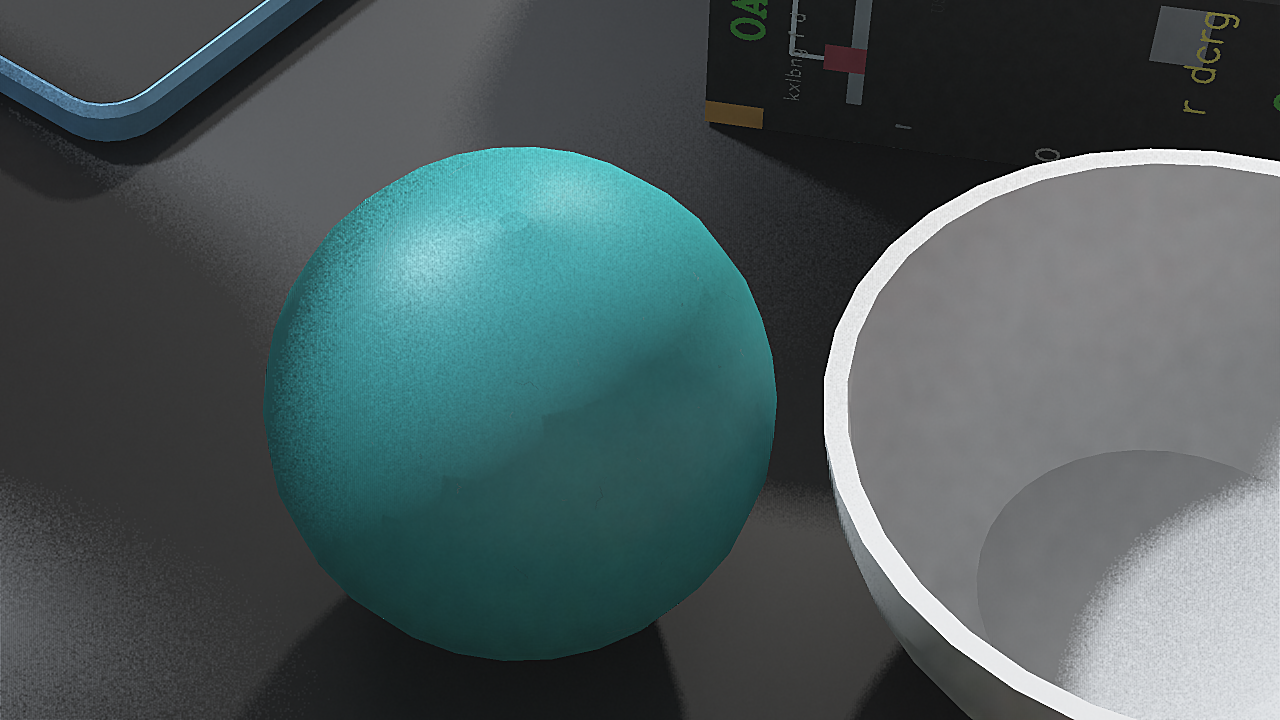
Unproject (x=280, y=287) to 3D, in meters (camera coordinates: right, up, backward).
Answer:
(-0.056, 0.011, -0.366)

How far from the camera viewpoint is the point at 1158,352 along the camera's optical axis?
1.114 ft

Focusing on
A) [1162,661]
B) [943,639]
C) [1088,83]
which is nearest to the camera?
[943,639]

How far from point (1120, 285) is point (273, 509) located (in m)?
0.126

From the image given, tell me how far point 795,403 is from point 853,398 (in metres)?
0.047

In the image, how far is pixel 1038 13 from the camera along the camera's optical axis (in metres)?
0.362

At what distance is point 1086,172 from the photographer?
1.068ft

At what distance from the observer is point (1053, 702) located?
26.6cm

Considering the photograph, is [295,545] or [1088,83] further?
[1088,83]

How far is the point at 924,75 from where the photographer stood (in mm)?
376

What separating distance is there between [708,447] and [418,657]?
0.061m

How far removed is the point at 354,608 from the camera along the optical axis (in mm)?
325

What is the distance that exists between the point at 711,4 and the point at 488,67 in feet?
0.155

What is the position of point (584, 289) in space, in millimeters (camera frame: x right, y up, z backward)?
(-7, 8, -278)

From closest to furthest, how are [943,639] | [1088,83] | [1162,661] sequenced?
1. [943,639]
2. [1162,661]
3. [1088,83]

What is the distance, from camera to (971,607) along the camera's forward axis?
320mm

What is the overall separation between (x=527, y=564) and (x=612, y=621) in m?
0.017

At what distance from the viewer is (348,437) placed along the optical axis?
11.00 inches

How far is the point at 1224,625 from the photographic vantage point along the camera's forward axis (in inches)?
12.60

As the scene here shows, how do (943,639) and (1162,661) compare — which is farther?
(1162,661)

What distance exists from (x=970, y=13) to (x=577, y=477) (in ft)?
0.416

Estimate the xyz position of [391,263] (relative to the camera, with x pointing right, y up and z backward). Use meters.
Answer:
(-0.030, 0.012, -0.282)

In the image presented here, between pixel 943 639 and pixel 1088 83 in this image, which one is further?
pixel 1088 83
